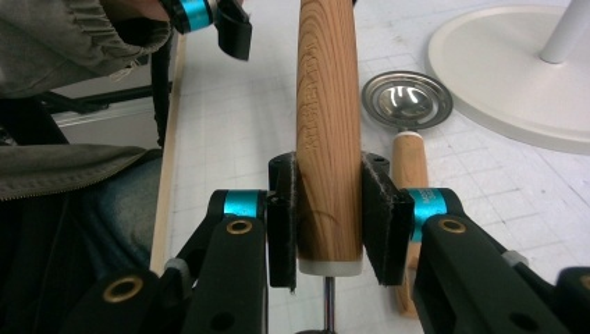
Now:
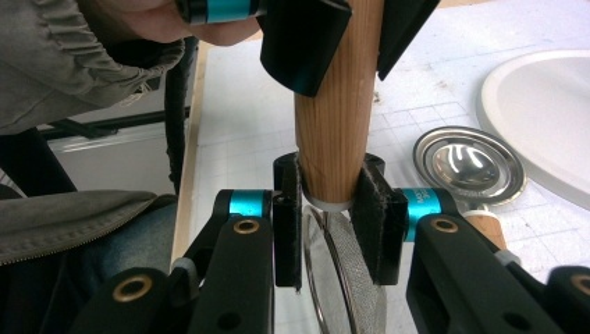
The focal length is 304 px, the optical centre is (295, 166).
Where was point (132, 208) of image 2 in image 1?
[125, 159]
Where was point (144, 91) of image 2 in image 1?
[133, 66]
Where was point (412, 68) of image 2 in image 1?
[374, 26]
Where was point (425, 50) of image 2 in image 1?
[387, 10]
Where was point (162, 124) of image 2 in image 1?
[149, 98]
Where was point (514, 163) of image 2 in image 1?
[444, 97]
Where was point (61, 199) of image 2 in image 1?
[62, 148]
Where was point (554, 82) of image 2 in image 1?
[492, 34]
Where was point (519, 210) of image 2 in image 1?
[445, 135]
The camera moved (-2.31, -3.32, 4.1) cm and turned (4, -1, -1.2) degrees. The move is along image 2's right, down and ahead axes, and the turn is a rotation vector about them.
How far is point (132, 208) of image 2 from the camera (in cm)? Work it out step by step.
Match in image 1: (125, 159)
Lens distortion: small
With the camera's turn undone = (125, 159) rotated by (-4, 1, 1.2) degrees = (132, 177)
Parallax in y = 177 - 208 = -31 px
Pixels from centre = 177 - 166 = 11 px
Depth = (focal length * move down - pixels from centre * move ahead) / parallax = (304 * (-3.32) - 11 * 4.1) / (-31) = (-1009.28 - 45.1) / (-31) = -1054.38 / (-31) = 34.0 cm
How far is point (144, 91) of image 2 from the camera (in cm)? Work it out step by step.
Match in image 1: (133, 66)
Lens distortion: small
With the camera's turn undone = (133, 66) rotated by (-4, 1, 1.2) degrees = (145, 87)
Parallax in y = 87 - 91 = -4 px, too small to triangulate
Estimated depth ~ 152.7 cm
